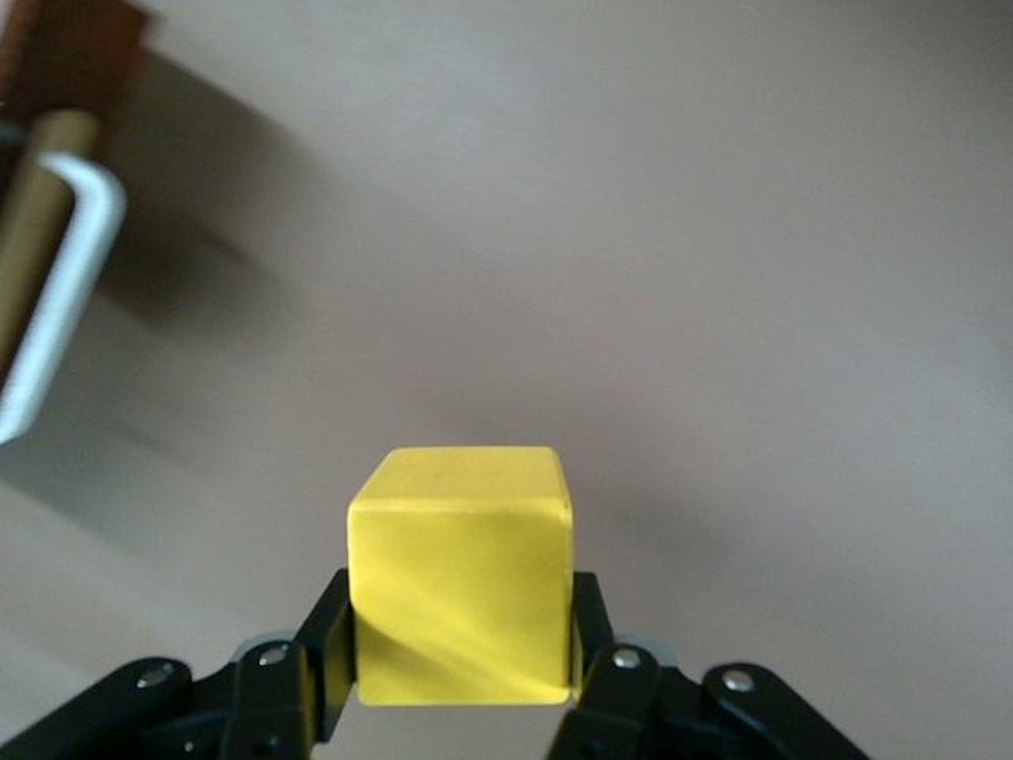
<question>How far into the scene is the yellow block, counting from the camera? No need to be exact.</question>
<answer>14 cm</answer>
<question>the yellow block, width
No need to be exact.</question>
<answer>5 cm</answer>
